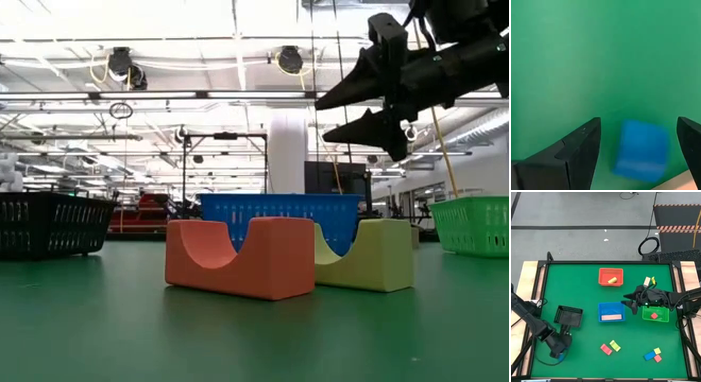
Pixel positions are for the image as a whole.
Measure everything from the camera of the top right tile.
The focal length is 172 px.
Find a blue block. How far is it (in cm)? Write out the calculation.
Location: (642, 150)
Edge pixels: (637, 179), (648, 123)
Apparent size = sqrt((648 - 637)^2 + (179 - 123)^2) = 57 px
Actual size: about 4.0 cm
Depth = focal length * actual size / apparent size = 172 * 4.0 / 57 = 12.1 cm
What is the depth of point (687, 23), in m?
0.142
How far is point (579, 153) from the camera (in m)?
0.068
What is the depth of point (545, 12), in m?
0.128
